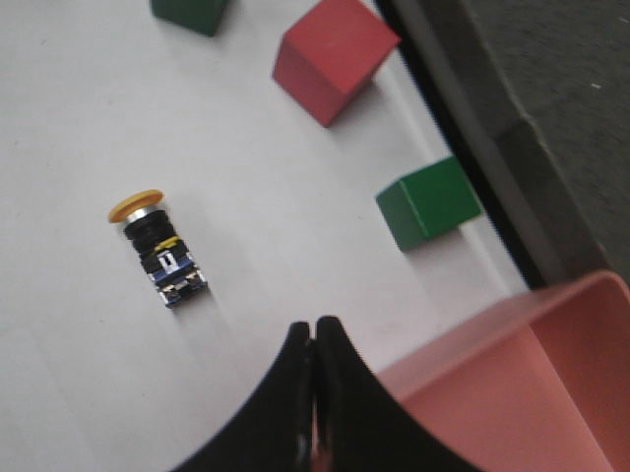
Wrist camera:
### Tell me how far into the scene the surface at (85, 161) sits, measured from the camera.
approx. 34.5 cm

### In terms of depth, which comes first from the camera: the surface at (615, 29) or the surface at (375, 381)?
the surface at (375, 381)

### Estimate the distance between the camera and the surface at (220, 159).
approx. 36.6 cm

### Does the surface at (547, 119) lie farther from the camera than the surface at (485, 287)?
no

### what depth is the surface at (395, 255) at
approx. 37.8 cm

